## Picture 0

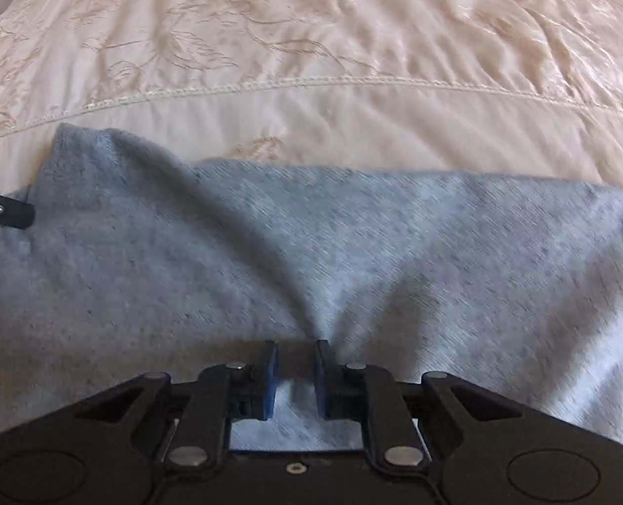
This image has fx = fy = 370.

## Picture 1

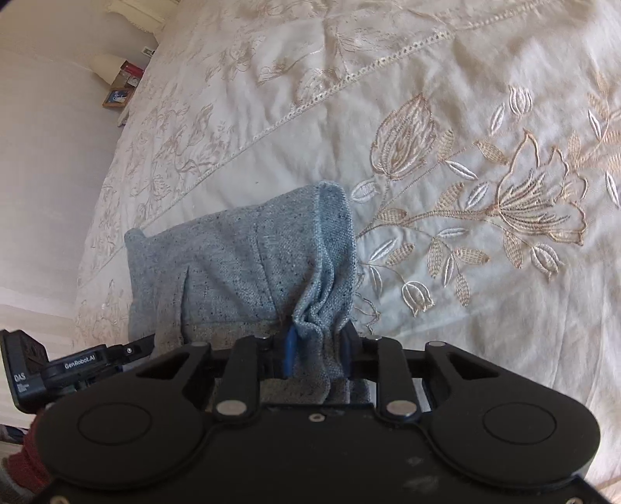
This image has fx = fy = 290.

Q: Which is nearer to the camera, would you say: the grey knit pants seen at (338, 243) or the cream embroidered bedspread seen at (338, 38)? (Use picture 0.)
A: The grey knit pants.
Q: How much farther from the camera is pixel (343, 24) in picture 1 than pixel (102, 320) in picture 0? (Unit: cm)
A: 6.8 cm.
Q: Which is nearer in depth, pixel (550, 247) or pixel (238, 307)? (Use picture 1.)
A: Pixel (550, 247).
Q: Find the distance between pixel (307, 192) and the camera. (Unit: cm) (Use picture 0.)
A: 17.0 cm.
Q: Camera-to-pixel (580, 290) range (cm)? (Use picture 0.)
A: 15.2 cm.
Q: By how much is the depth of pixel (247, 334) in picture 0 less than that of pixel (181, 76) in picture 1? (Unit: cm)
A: 33.4 cm.
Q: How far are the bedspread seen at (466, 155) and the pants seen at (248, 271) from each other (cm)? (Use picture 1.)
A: 13.0 cm.
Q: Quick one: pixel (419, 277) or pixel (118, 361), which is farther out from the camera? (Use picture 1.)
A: Pixel (118, 361).
